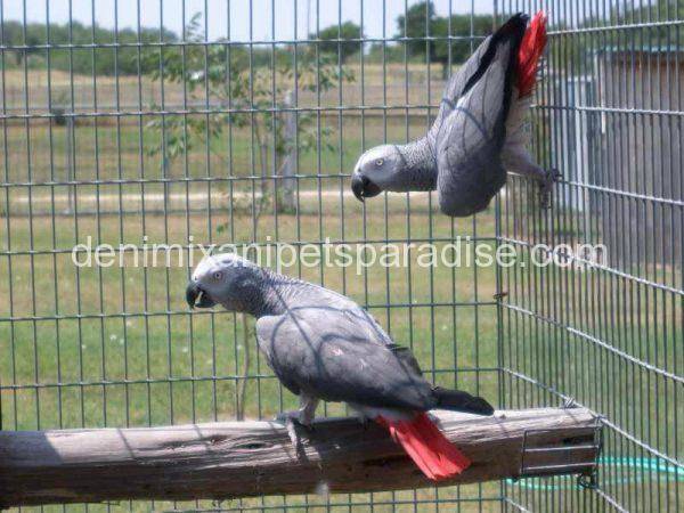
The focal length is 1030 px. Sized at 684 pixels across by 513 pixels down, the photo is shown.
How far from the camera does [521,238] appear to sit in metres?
3.21

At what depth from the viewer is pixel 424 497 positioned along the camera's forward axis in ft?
12.9

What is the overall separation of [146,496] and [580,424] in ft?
3.66

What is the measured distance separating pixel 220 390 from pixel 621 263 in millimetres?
2903

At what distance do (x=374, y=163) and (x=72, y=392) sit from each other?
8.71 feet

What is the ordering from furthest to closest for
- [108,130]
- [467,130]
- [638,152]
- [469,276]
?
[108,130]
[469,276]
[467,130]
[638,152]

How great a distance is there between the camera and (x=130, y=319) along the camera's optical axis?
6.61 metres

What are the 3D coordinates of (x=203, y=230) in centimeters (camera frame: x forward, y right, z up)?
(759, -102, 19)

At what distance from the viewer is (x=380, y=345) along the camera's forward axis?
96.4 inches

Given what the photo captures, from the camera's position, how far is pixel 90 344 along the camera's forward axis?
18.9 feet

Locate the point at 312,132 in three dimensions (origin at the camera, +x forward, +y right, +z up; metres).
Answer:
(4.61, -0.13, 0.55)

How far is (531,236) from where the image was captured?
3.11m

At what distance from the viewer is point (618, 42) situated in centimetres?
245

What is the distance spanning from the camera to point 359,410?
2.44 m

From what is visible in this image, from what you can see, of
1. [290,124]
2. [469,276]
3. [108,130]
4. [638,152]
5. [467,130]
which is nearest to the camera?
[638,152]

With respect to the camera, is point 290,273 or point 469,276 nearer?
point 290,273

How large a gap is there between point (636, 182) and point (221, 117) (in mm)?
2314

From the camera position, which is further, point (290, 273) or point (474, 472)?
point (290, 273)

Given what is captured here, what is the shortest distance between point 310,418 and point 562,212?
3.05 feet

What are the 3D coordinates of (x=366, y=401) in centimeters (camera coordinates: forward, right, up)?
(237, 6, -33)

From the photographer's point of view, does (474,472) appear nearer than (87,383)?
Yes

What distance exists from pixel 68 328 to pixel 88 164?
14.5 feet

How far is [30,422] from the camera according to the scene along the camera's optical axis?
14.9ft
